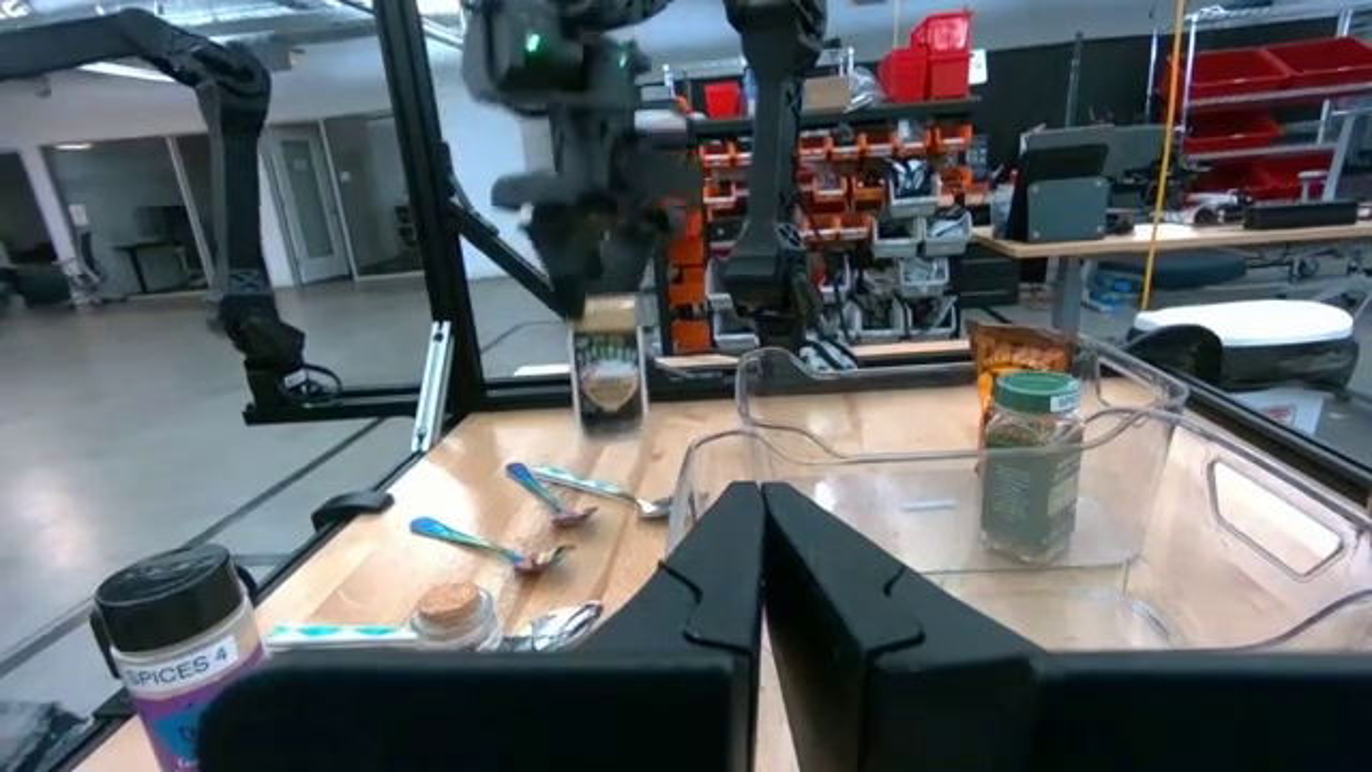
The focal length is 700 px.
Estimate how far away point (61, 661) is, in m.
1.724
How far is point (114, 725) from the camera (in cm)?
35.2
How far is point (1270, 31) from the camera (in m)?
3.697
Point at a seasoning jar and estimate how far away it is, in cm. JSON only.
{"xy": [1036, 421], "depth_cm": 38.8}
